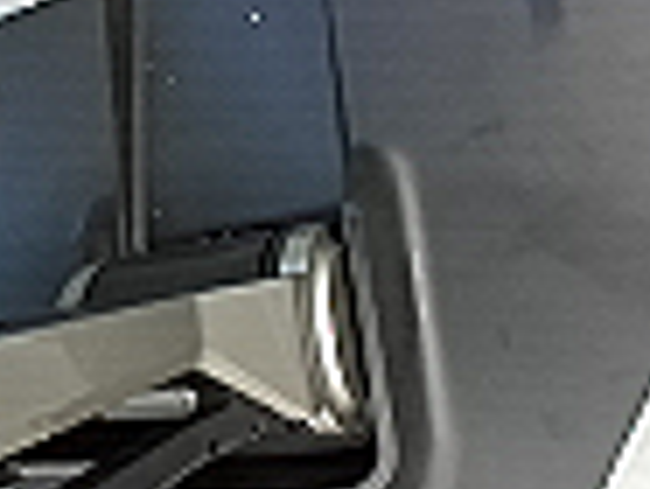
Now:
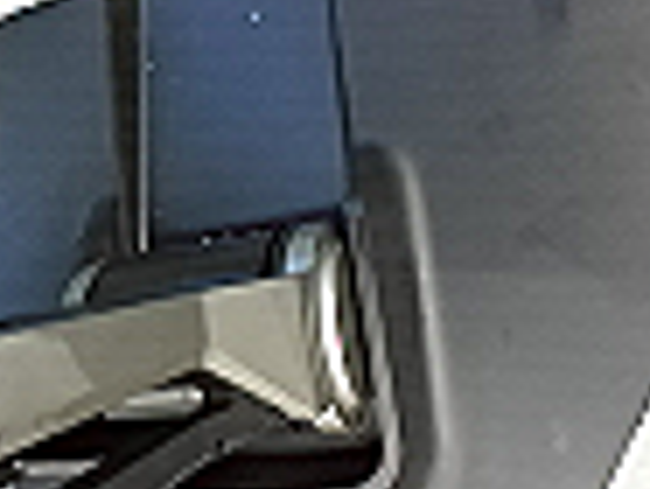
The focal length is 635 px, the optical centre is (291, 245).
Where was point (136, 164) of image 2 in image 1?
[124, 168]
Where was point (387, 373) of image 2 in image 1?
[379, 365]
